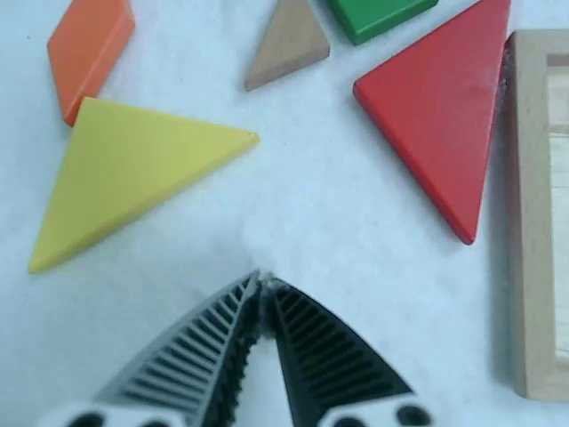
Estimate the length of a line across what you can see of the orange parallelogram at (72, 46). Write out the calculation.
Physical size ~ 2.5 cm
Opposite edges: (51, 34), (111, 69)
Size in the image = sqrt((111 - 51)**2 + (69 - 34)**2) = 69 px
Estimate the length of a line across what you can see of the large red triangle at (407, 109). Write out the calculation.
Physical size ~ 4.3 cm
Opposite edges: (359, 102), (493, 123)
Size in the image = sqrt((493 - 359)**2 + (123 - 102)**2) = 136 px
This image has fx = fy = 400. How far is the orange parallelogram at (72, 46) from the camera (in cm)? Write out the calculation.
Depth = focal length * physical size / size in the image = 400 * 2.5 / 69 = 14.5 cm
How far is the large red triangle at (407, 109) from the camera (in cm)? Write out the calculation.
Depth = focal length * physical size / size in the image = 400 * 4.3 / 136 = 12.6 cm
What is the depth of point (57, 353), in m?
0.14
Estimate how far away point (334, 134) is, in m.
0.14
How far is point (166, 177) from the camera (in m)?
0.14
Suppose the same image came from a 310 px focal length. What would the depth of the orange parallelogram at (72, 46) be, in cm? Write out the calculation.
Depth = focal length * physical size / size in the image = 310 * 2.5 / 69 = 11.2 cm
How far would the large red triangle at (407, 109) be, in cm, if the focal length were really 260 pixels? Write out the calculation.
Depth = focal length * physical size / size in the image = 260 * 4.3 / 136 = 8.2 cm
